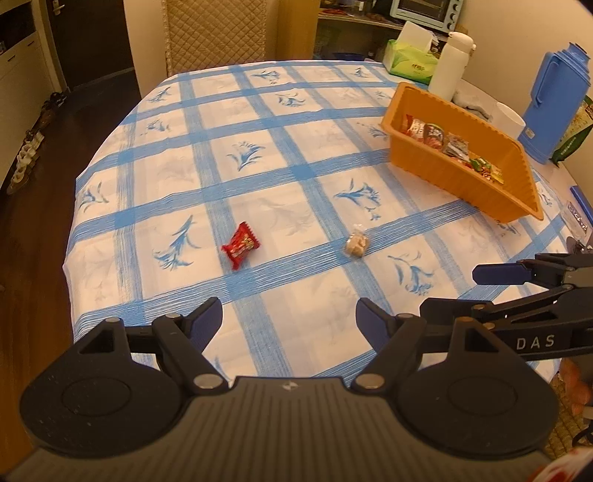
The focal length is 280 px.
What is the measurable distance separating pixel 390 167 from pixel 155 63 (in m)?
1.275

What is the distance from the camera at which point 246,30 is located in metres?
0.922

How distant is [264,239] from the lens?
287 mm

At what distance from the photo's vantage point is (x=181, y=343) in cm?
7.7

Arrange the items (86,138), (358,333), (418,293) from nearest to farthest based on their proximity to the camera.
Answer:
(358,333) → (418,293) → (86,138)

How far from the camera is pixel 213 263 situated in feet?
0.871

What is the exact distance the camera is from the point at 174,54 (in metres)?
0.881

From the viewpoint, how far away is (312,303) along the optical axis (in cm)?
25.2

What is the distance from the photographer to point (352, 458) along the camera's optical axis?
1.45 inches

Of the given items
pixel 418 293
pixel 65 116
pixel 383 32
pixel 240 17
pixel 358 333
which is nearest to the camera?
pixel 358 333

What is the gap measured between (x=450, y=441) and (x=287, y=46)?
1415mm

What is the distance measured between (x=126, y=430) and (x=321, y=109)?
48.2 centimetres

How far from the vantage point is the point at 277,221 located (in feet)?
0.984

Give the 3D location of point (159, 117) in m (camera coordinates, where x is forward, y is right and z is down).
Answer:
(0.400, -0.219, -0.198)

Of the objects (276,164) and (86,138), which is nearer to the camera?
(276,164)

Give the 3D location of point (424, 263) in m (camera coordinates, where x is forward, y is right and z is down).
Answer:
(0.285, 0.152, 0.032)

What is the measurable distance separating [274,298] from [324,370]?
0.081 meters

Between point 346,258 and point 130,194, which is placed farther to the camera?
point 130,194

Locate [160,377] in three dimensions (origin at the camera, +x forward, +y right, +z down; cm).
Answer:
(5.7, -3.2, 3.6)

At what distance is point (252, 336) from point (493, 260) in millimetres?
316

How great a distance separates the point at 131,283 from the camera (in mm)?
244

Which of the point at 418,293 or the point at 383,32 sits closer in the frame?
the point at 418,293

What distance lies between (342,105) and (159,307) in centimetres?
43.5
